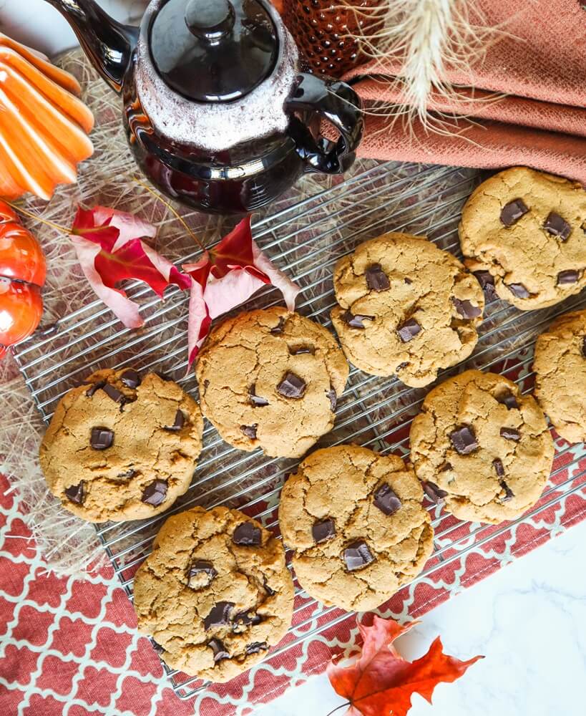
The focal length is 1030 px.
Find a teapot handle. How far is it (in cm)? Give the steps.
Pixel: (330, 110)
Edge pixels: (314, 75), (335, 173)
Apparent size = √((335 - 314)² + (173 - 75)²) = 100 px
Actual size ≈ 4.6 cm
Distance from the camera = focal length × actual size / apparent size = 1030 × 4.6 / 100 = 47.4 cm
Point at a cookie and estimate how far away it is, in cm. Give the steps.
Pixel: (214, 593)
Edge pixels: (212, 680), (217, 507)
Apparent size = √((217 - 212)² + (680 - 507)²) = 173 px
Actual size ≈ 9.2 cm
Distance from the camera = focal length × actual size / apparent size = 1030 × 9.2 / 173 = 54.8 cm
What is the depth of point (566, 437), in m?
0.573
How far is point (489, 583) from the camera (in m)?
0.603
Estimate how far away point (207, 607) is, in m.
0.548
